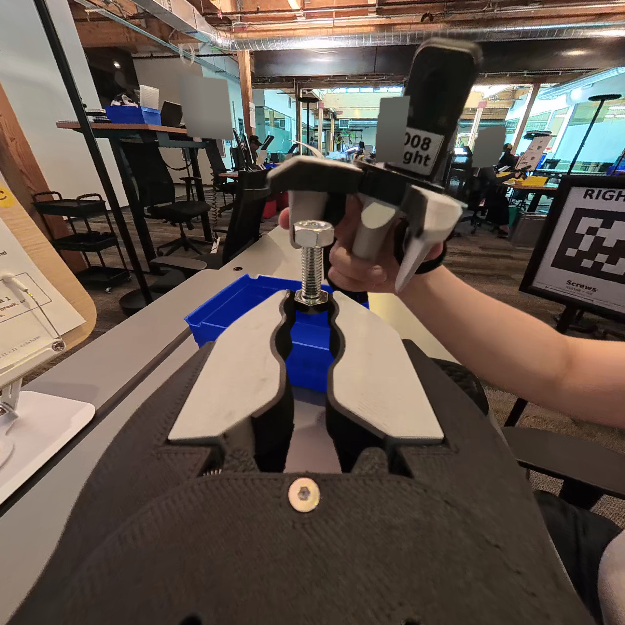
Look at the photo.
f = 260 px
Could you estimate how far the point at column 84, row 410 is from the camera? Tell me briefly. Close to 39.1 cm.
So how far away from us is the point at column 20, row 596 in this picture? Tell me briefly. 23.1 cm or so.
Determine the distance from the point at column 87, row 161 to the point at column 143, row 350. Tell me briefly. 574.5 cm or so.
